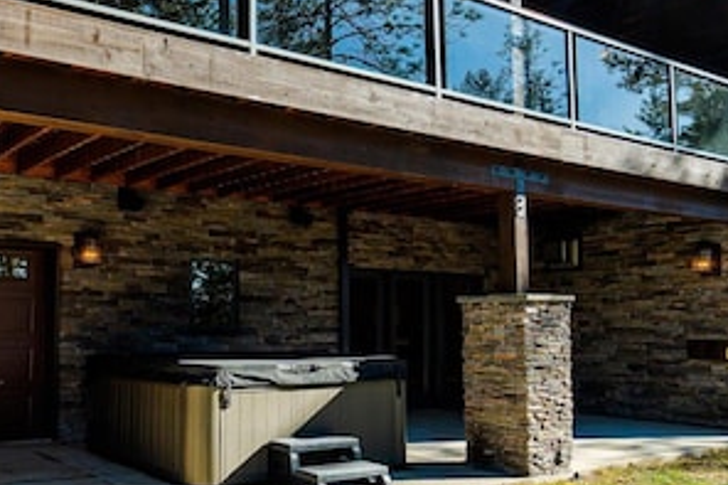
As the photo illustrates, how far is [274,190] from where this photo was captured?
9772 mm

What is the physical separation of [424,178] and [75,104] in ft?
10.9

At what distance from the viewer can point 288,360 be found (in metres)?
7.60

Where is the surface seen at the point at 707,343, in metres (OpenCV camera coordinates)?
(4.21, 1.22, 11.95)

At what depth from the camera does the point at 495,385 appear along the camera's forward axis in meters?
8.40

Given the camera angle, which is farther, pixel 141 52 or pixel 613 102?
pixel 613 102

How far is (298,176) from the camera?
877 centimetres

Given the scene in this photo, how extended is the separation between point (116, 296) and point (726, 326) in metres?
7.52

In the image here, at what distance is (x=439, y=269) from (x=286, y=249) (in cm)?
271

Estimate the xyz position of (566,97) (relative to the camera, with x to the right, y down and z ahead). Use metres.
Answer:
(1.87, -1.39, 8.63)

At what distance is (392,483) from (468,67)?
3.54 meters

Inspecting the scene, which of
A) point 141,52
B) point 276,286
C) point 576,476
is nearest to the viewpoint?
point 141,52

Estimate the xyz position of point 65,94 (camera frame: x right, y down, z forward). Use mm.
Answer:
(-1887, -931, 5318)

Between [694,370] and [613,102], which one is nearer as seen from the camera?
[613,102]

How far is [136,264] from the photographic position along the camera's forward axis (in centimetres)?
931

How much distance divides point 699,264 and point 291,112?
23.8 ft

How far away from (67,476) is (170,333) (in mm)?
2688

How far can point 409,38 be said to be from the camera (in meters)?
7.28

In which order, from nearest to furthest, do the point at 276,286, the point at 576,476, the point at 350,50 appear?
the point at 350,50
the point at 576,476
the point at 276,286

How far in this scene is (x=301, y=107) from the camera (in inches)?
251

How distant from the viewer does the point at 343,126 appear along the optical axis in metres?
6.94

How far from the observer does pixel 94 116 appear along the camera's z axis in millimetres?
5465

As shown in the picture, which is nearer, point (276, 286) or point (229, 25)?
point (229, 25)
